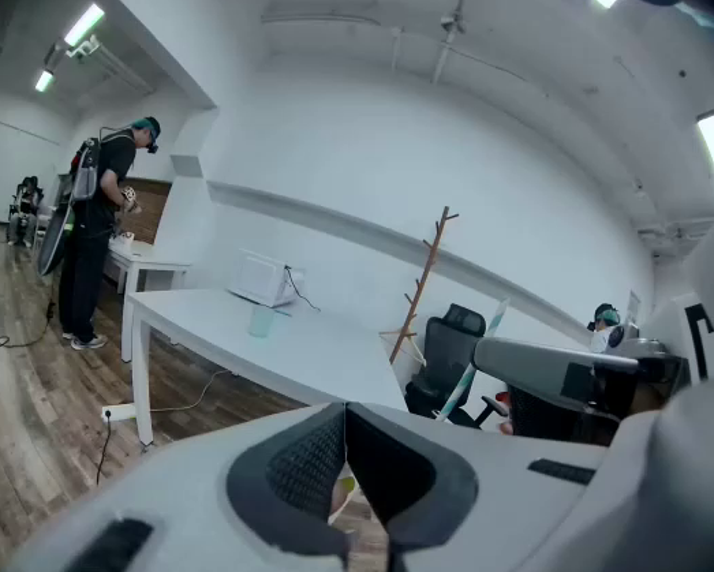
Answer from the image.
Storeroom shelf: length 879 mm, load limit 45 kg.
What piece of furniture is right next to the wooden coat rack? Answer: A black office chair with a headrest is next to the coat rack.
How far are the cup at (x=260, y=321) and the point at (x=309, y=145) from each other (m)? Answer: 1.5 metres
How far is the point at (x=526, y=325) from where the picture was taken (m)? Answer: 1.6 metres
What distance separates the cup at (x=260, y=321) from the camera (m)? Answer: 0.6 metres
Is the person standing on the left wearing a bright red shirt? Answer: No, it's a dark shirt.
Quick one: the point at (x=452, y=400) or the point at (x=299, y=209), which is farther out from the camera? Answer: the point at (x=299, y=209)
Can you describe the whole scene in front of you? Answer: I'm in a white-walled room with a wood-look floor, white tables and ceiling lights, seen through a wide-angle lens with dark gripper jaws in the foreground. A person in dark clothes with a backpack stands at a table on the left, and other people are visible farther back on the left and at the right edge. A white appliance and a pale green cup sit on the nearest table, with a wooden rack and an office chair beyond it.
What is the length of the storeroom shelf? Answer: The storeroom shelf is 879 mm long.
